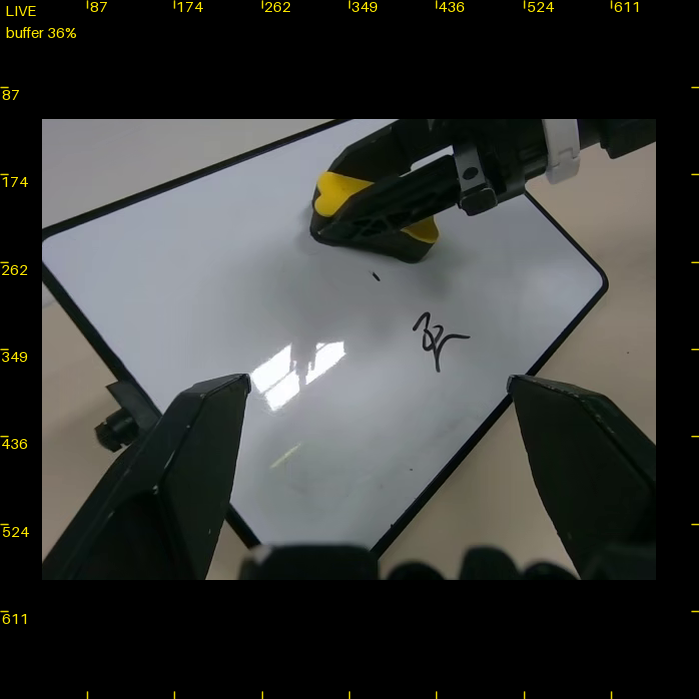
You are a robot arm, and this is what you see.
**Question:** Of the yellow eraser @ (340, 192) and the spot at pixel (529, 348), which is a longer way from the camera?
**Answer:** the spot at pixel (529, 348)

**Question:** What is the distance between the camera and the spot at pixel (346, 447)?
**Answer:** 17.0 cm

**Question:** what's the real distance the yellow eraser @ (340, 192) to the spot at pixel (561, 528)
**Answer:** 16.8 cm

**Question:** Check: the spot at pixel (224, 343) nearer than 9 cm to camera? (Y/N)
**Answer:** N

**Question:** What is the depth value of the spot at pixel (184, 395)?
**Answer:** 7.7 cm

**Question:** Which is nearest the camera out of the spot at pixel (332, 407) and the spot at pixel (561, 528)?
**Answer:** the spot at pixel (561, 528)

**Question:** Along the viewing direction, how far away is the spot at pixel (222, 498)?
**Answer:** 8.1 cm

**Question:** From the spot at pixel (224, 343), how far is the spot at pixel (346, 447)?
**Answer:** 6.9 cm

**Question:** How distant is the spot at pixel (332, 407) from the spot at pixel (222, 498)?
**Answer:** 9.5 cm

